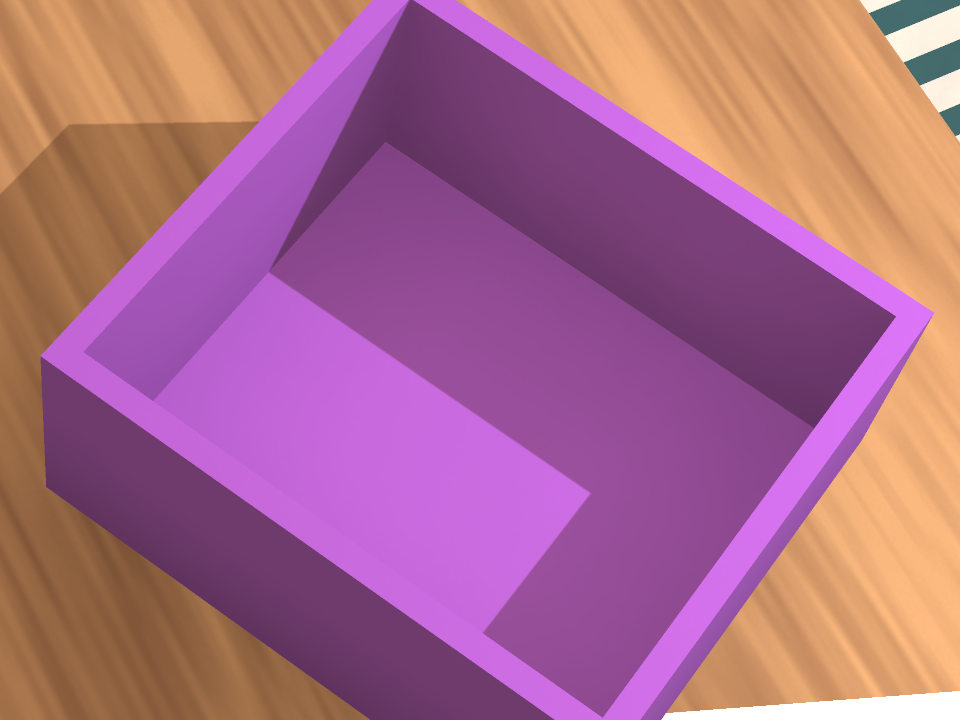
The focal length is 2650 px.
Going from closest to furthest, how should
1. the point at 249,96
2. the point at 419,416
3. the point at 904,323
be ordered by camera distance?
1. the point at 904,323
2. the point at 419,416
3. the point at 249,96

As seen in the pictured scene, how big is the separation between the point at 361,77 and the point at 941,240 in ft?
0.48

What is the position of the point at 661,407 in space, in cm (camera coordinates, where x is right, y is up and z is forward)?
(4.0, -1.0, 58.6)

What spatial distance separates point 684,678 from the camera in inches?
21.16

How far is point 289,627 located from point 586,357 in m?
0.10

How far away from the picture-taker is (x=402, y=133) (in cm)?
60.2

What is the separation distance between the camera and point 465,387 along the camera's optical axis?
582mm

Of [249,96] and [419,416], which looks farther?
[249,96]

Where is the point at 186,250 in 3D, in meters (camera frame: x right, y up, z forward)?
(-0.059, 0.022, 0.529)

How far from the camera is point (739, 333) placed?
1.896ft

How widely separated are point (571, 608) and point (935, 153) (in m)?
0.15

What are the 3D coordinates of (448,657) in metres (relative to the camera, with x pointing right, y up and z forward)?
(-0.006, -0.056, 0.497)

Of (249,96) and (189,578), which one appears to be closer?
(189,578)

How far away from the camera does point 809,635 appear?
1.863 feet

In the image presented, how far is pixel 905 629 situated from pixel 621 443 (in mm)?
73

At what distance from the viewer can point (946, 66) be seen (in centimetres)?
145.3

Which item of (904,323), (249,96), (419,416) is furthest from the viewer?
(249,96)

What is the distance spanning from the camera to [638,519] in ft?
1.88

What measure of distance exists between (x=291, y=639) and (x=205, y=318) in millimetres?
75

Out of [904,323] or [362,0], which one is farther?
[362,0]

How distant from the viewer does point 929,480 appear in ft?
1.93

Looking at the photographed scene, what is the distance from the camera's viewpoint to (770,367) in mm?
580

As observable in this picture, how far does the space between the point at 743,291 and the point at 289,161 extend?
10.0 centimetres
